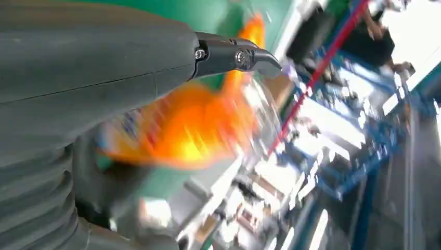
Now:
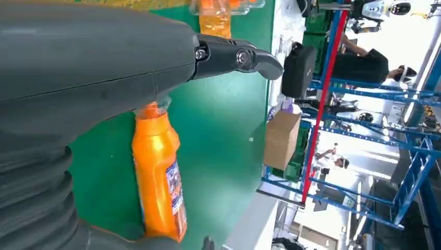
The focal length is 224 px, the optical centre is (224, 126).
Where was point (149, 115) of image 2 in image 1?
hidden
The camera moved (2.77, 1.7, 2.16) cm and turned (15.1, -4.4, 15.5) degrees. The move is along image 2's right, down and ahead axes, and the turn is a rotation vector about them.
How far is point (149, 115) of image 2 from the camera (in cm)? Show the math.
Same point in image 1: hidden, so can't triangulate
Estimated depth ≈ 34.1 cm
